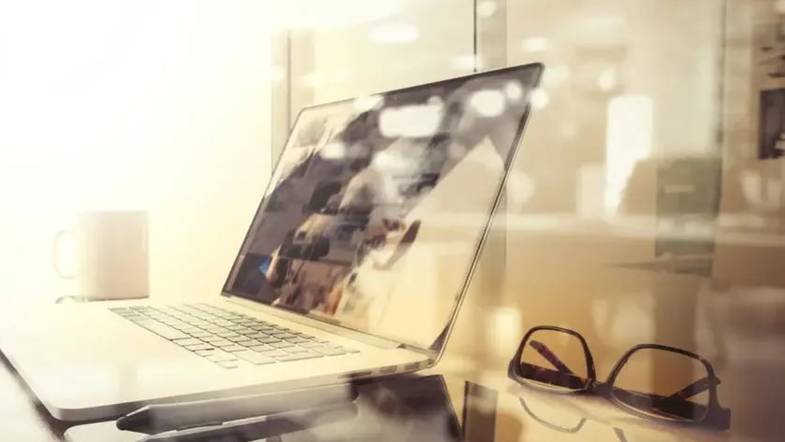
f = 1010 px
Query: the white mug near (107,255) how wide
(in inches) Return JSON.
Result: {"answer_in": 3.3}
Query: How far should the jaws open to grab the stylus pen near (231,408) (inches)? Return JSON.
Result: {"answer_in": 0.5}
Query: Compare the depth of the white mug near (107,255) and the eyeglasses near (628,379); which is closer to the camera? Return JSON.
Result: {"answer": "eyeglasses"}
Query: So how long's the eyeglasses near (628,379) (inches)? Return JSON.
Result: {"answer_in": 5.9}
Query: So how far away from us is the stylus pen near (231,408) in this picture (inches)? Return JSON.
Result: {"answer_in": 22.3}
Query: What is the real-world size of the stylus pen near (231,408) at its longest (inches)? Return JSON.
Result: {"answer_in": 5.3}
Query: Could you estimate how far the laptop keyboard near (228,336) is from the camera (inches)? Return JSON.
Result: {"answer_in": 28.1}
